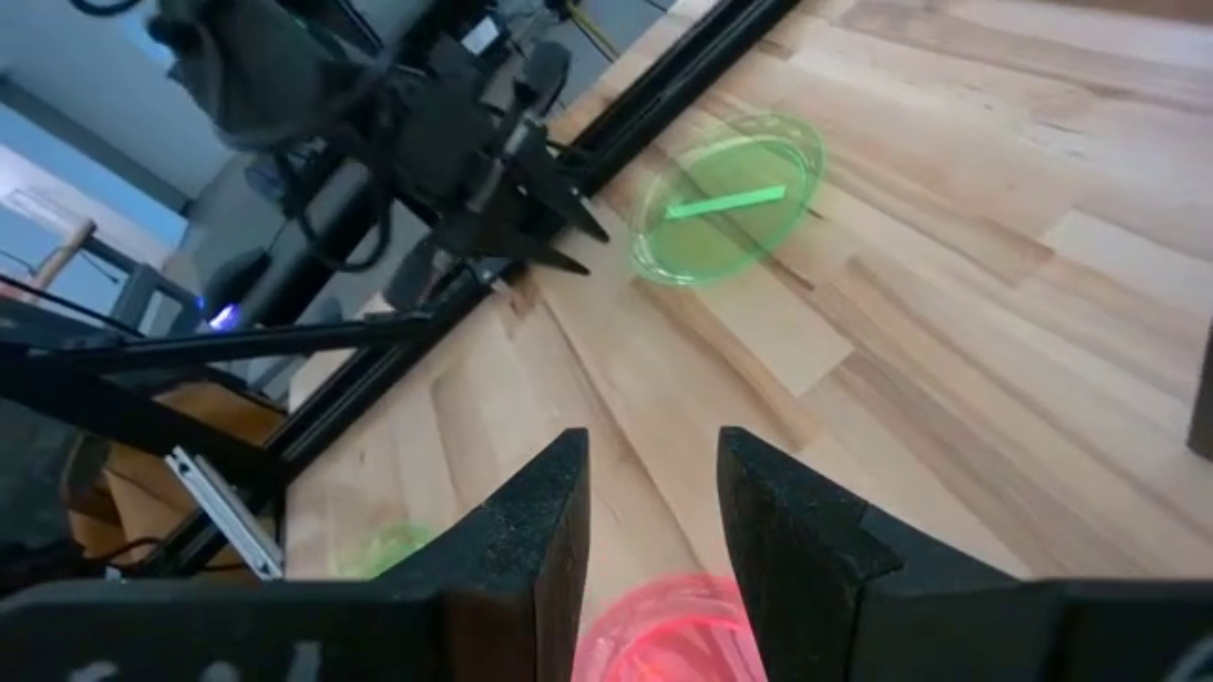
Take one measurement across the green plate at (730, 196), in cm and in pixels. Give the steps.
True size ≈ 15.9 cm
Opposite edges: (633, 264), (819, 140)
Apparent size = sqrt((819 - 633)^2 + (264 - 140)^2) = 224 px
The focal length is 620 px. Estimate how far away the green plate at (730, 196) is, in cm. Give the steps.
Distance from the camera = focal length * true size / apparent size = 620 * 15.9 / 224 = 44.0 cm
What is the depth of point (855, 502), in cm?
7.5
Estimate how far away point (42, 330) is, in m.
0.471
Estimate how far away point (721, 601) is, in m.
0.296
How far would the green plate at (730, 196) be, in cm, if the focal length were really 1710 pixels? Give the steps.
Distance from the camera = focal length * true size / apparent size = 1710 * 15.9 / 224 = 121.4 cm
